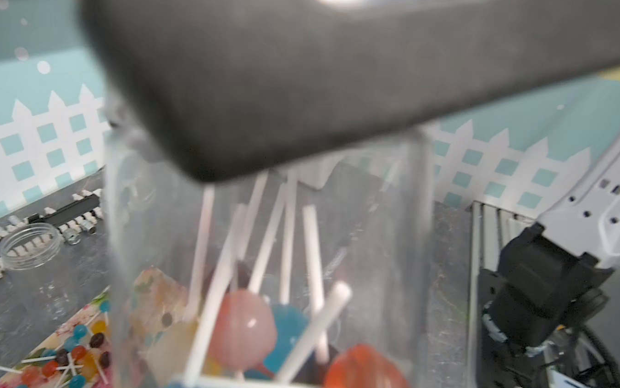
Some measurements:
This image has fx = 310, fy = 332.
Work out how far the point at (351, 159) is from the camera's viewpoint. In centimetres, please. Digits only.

6.7

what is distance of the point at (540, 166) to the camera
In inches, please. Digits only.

25.4

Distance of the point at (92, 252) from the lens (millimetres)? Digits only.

424

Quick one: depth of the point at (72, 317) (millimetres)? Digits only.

342

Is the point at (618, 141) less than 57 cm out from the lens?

yes

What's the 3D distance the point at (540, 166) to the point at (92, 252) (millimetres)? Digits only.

794

